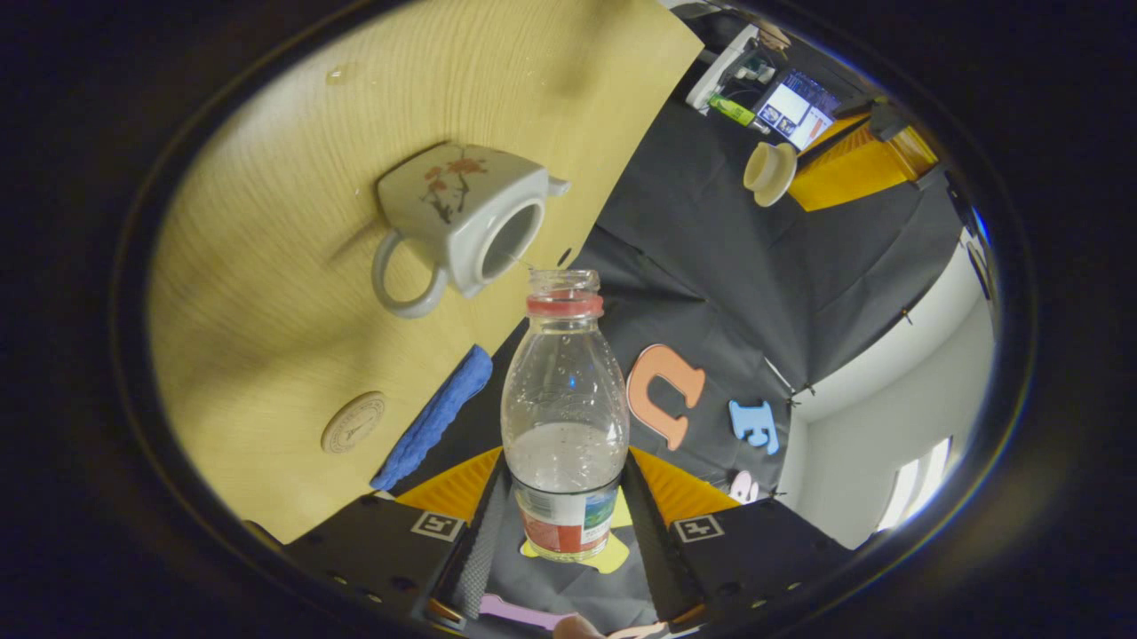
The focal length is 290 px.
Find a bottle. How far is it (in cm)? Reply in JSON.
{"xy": [566, 429], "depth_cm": 10.6}
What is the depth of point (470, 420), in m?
0.636
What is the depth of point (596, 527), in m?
0.121
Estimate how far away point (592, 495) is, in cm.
11.1
